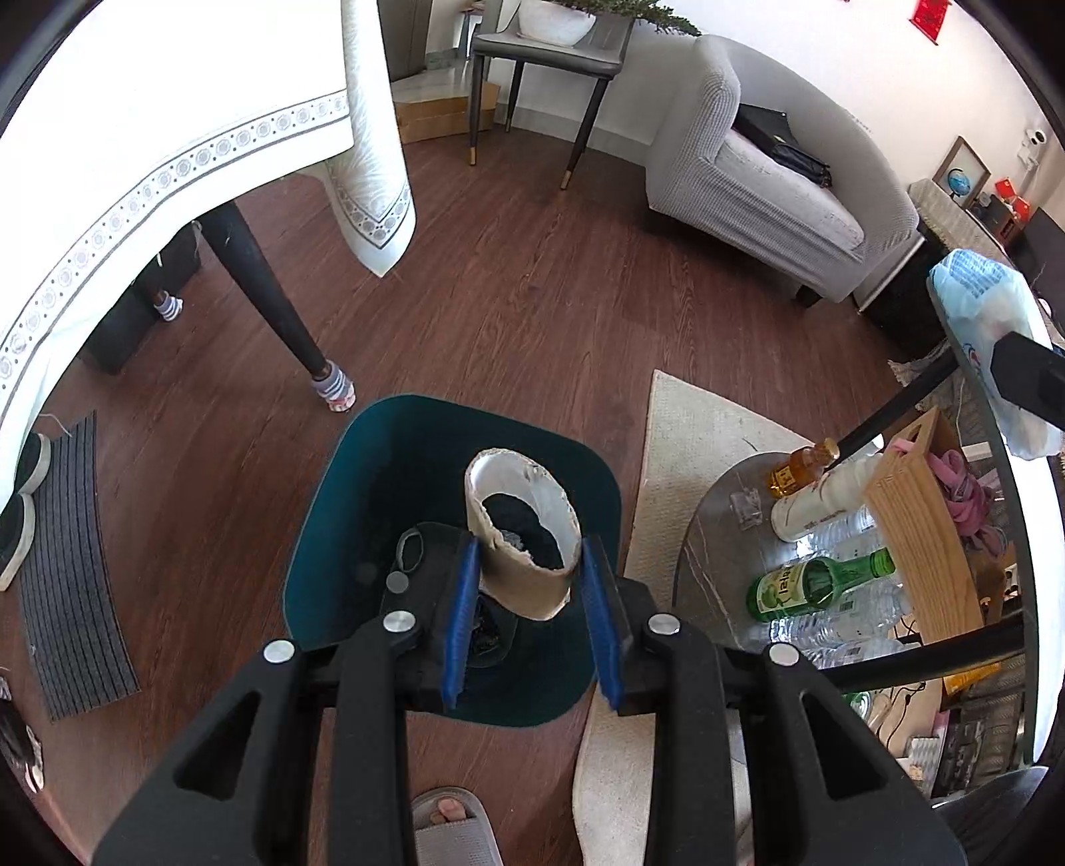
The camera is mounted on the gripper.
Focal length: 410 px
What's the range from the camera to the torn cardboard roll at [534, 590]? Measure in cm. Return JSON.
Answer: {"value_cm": 11.4}
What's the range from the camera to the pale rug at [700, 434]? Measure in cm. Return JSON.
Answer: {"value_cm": 71.3}
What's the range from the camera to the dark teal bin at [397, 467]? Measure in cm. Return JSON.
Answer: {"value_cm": 38.9}
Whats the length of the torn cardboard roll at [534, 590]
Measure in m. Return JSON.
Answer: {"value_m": 0.059}
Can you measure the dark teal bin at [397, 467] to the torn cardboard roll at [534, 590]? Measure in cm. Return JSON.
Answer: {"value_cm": 30.5}
